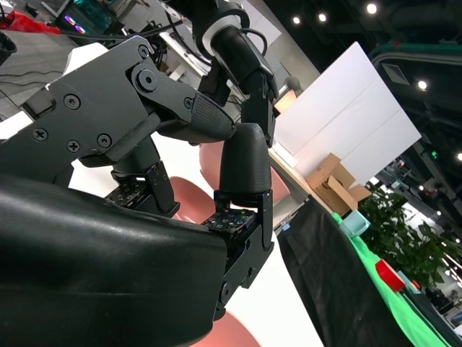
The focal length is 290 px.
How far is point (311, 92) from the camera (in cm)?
202.5
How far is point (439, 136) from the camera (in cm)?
417.5
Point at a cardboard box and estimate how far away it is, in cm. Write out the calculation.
Location: (330, 180)
Edges: (318, 166), (358, 207)
Apparent size = √((358 − 318)² + (207 − 166)²) = 57 px
Physical size ≈ 40.6 cm
Distance from the camera = focal length × physical size / apparent size = 290 × 40.6 / 57 = 206.6 cm
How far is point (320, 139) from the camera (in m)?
2.14
